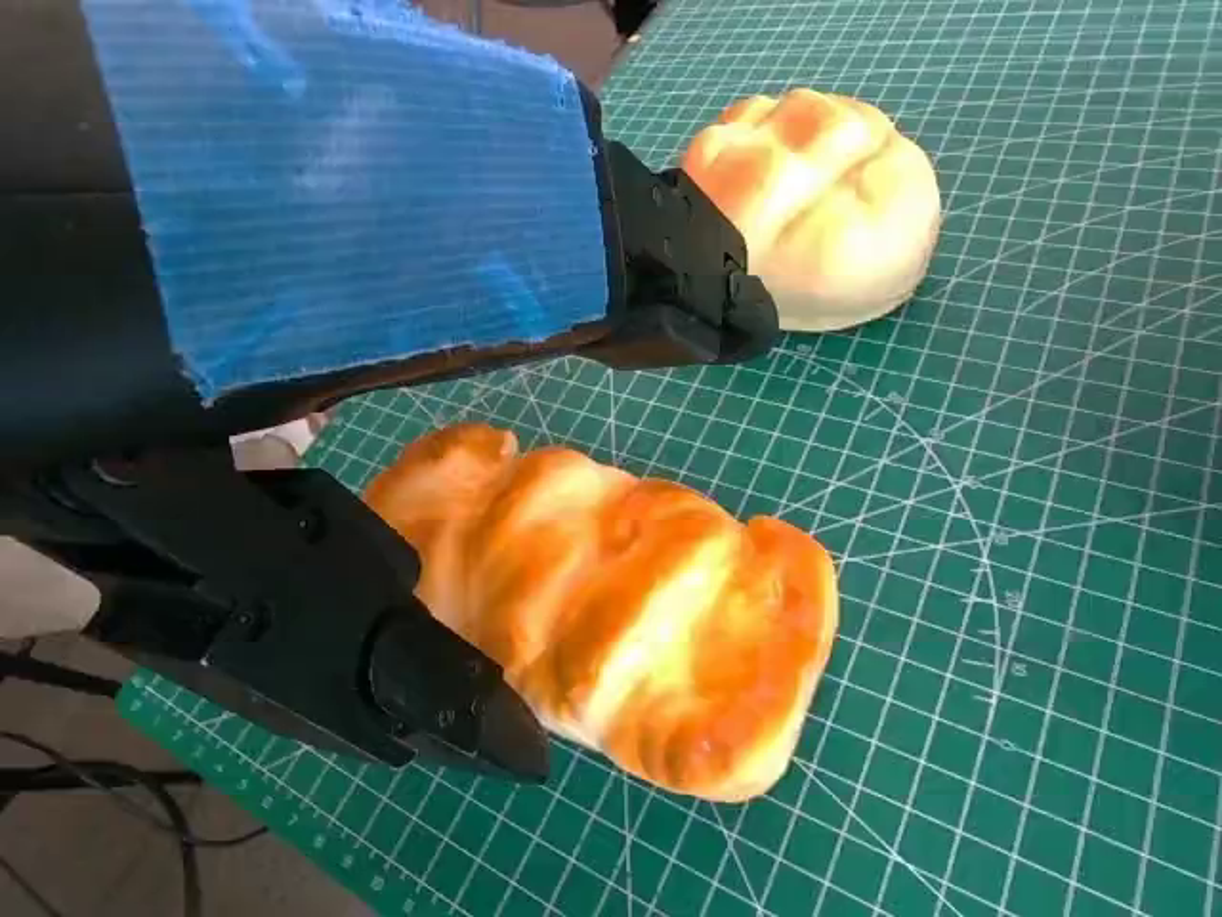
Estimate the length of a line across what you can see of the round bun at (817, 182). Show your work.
Physical size ≈ 7.4 cm
Opposite edges: (764, 96), (895, 308)
Size in the image = sqrt((895 - 764)^2 + (308 - 96)^2) = 249 px
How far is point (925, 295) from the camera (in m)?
0.221
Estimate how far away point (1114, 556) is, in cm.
16.4
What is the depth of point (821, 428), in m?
0.204
